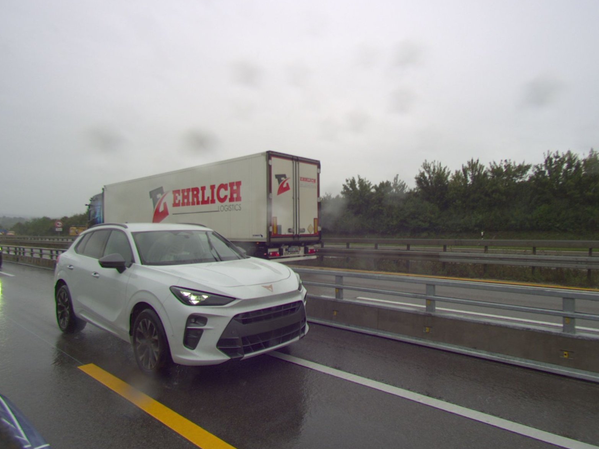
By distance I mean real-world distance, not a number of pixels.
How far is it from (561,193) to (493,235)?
6559 mm

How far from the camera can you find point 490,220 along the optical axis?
115 ft

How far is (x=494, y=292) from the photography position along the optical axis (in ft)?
28.8

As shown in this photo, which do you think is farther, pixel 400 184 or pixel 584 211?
pixel 400 184

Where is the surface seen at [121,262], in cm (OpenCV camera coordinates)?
(-219, 45, 477)

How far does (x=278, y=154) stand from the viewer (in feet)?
38.9

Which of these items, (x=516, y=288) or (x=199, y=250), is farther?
(x=516, y=288)

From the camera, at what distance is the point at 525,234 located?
32.7 metres

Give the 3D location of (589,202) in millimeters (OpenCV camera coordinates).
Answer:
(24384, -1808, 31268)

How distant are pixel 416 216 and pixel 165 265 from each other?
37.5 m

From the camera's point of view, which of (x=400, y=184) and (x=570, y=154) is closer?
(x=570, y=154)

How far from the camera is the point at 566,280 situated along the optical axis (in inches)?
402

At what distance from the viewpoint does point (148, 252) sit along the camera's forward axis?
20.5 ft

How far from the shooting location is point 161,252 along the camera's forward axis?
21.6 ft

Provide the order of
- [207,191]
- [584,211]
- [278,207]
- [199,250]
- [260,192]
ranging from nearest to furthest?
[199,250]
[278,207]
[260,192]
[207,191]
[584,211]

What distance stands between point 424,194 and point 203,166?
32.7 m

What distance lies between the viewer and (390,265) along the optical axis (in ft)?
45.3

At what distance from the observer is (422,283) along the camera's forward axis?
10.5 metres

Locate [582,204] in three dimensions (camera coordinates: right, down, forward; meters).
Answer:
(23.80, -1.67, 31.29)

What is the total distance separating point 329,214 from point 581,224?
1120 inches

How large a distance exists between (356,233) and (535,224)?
2644cm

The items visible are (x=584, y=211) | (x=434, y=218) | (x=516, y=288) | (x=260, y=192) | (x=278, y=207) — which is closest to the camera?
(x=516, y=288)

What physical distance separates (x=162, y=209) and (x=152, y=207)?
36.1 inches
